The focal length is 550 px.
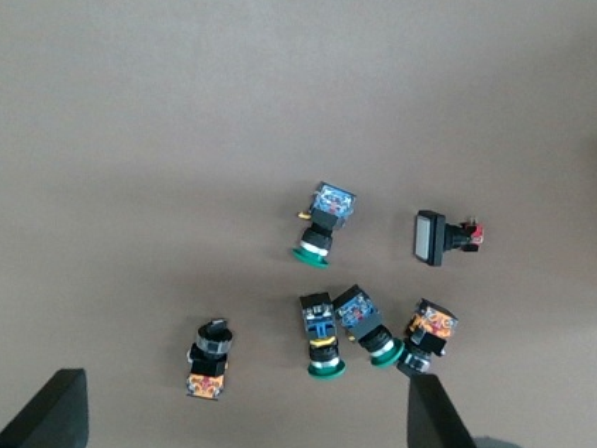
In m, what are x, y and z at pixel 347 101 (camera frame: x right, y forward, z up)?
(0.047, 0.522, 0.119)

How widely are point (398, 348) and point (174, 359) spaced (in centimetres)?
22.5

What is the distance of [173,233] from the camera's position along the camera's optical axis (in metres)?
0.537

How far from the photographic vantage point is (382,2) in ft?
1.654

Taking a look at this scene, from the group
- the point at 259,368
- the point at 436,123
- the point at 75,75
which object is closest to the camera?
the point at 75,75

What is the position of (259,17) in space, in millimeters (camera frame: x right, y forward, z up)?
(-36, 499, 193)

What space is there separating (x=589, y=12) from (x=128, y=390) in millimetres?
595

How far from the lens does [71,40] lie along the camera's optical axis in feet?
1.610

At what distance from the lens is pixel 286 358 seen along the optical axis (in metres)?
0.573

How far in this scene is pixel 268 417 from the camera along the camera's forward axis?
0.586 meters

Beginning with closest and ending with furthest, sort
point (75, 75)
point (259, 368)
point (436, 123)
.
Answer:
point (75, 75) → point (436, 123) → point (259, 368)

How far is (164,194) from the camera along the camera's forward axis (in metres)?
0.528

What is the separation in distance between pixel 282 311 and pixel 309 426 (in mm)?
131

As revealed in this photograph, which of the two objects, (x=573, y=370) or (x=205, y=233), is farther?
(x=573, y=370)

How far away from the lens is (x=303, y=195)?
1.765 ft

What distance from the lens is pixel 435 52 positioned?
20.38 inches

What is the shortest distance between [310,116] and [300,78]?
3.7 cm

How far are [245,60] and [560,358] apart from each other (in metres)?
0.453

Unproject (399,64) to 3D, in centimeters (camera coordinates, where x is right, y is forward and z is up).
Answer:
(9.7, 51.8, 15.4)

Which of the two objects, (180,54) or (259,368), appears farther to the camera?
(259,368)

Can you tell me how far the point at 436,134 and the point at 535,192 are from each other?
4.73 inches

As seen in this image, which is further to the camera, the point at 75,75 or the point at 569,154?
the point at 569,154

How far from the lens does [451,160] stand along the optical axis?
0.542m
